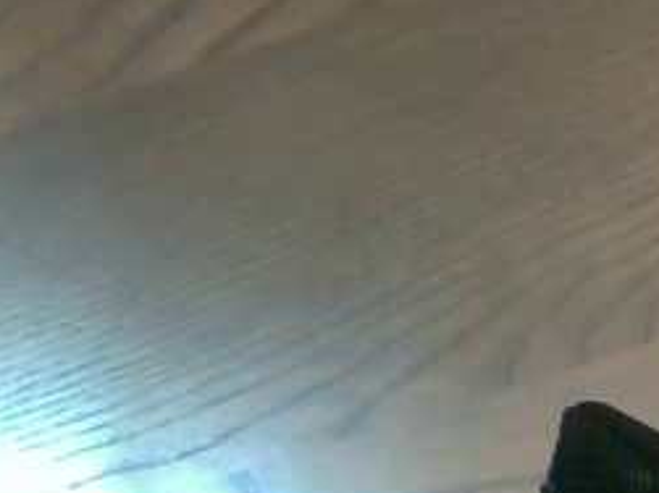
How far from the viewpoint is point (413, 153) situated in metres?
0.384

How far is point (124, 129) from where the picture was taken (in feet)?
1.170

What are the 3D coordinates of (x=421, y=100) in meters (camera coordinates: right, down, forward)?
(0.038, -0.063, 0.379)

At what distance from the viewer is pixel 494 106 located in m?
0.386

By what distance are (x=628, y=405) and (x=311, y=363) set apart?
144mm

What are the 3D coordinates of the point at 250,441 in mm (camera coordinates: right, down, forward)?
(-37, 89, 399)

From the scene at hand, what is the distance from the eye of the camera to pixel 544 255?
40.5 centimetres

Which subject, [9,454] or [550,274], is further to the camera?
[550,274]

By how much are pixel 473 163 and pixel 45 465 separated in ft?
0.769

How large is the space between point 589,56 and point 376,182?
0.342 feet

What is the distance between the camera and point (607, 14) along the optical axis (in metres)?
0.386

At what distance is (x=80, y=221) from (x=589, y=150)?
223mm

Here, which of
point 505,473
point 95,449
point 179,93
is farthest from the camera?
point 505,473

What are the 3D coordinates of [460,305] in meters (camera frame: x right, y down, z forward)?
(0.055, 0.025, 0.403)

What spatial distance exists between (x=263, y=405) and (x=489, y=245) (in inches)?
4.82

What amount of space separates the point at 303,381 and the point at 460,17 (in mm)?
174

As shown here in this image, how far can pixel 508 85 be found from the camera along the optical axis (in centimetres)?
38.5

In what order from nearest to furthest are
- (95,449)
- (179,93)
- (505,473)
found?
1. (179,93)
2. (95,449)
3. (505,473)

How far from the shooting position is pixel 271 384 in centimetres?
39.5

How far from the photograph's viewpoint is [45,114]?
34.8cm

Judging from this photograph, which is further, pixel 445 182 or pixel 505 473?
pixel 505 473

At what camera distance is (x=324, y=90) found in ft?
1.214

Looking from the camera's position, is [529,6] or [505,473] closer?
[529,6]
